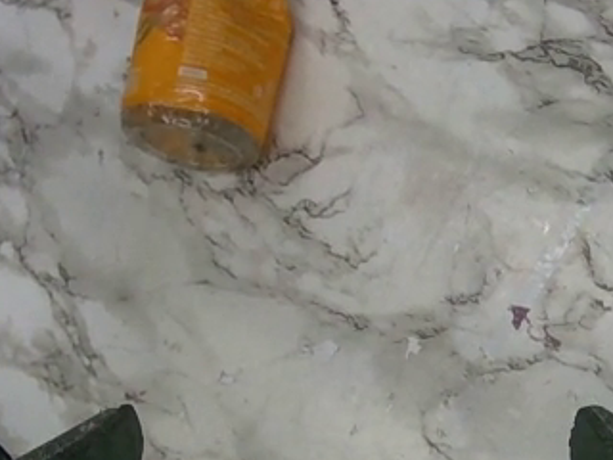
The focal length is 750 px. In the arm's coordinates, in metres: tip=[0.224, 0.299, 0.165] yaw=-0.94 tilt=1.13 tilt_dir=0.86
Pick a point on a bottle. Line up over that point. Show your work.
Bottle: pixel (215, 27)
Where the gripper would land: (545, 455)
Gap right in the image ≈ -0.115 m
Gap up in the image ≈ 0.178 m
Image right, in the arm's axes = (cos(yaw), sin(yaw)) = (cos(-0.94), sin(-0.94)) = (0.590, -0.808)
Image up, in the arm's axes = (-sin(yaw), cos(yaw)) = (0.808, 0.590)
Move = gap right × image right + gap up × image up = -0.115 × (0.590, -0.808) + 0.178 × (0.808, 0.590) = (0.076, 0.198) m
Goal = tip + move = (0.224, 0.299) + (0.076, 0.198) = (0.300, 0.497) m
Length of the move = √(0.076² + 0.198²) = 0.212 m
Lined up to begin with (within 0.02 m)? 0.212 ≥ 0.02, so no
